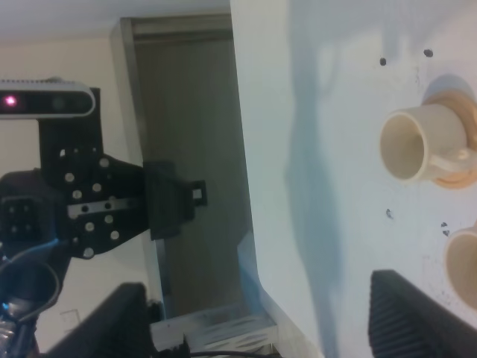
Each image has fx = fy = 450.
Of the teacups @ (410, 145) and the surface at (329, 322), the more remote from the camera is the surface at (329, 322).
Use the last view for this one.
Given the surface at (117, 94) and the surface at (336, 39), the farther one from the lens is the surface at (117, 94).
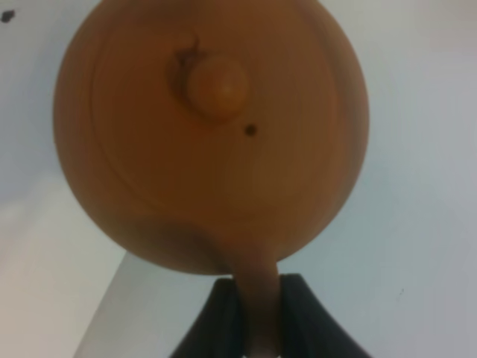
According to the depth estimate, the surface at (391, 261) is 43 cm from the camera.
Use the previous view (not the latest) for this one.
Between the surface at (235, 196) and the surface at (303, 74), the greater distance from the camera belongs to the surface at (235, 196).
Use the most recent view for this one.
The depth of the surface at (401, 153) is 39 cm.
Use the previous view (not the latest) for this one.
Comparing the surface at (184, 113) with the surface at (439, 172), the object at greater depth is the surface at (184, 113).
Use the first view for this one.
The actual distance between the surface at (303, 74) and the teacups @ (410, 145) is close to 24 cm.
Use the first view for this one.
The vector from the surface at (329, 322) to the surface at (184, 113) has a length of 68 cm.
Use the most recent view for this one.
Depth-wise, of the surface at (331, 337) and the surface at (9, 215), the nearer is the surface at (331, 337).
